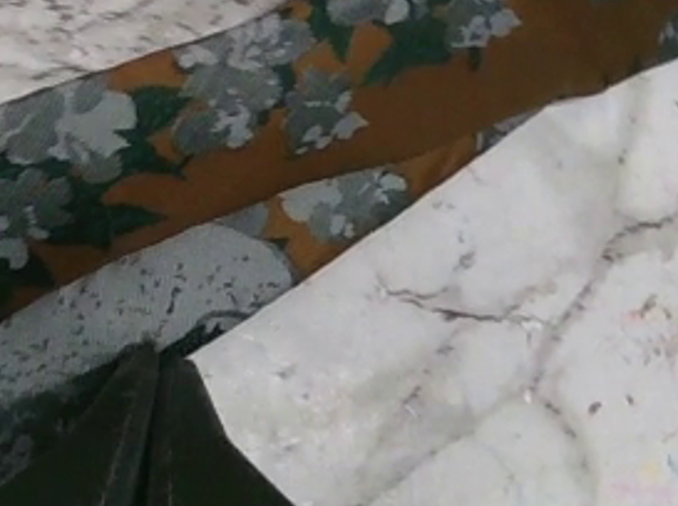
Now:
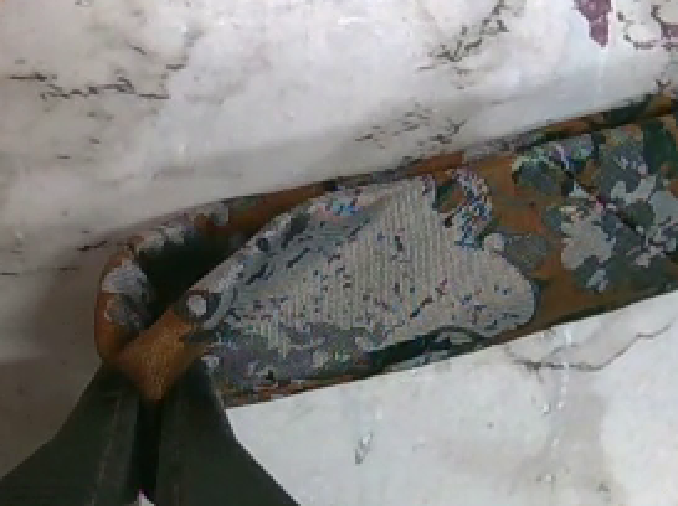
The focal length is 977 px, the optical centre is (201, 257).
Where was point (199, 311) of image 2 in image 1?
moved
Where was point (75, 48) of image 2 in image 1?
out of view
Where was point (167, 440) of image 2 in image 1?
on the gripper
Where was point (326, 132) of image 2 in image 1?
out of view
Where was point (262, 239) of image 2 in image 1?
out of view
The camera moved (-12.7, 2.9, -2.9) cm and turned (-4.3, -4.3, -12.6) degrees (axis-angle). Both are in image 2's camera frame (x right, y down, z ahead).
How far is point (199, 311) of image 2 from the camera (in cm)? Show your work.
Match in image 1: it moved, so can't triangulate
Depth ≈ 13.7 cm
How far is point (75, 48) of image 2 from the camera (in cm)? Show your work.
Match in image 1: out of view, so can't triangulate
Depth ≈ 14.2 cm
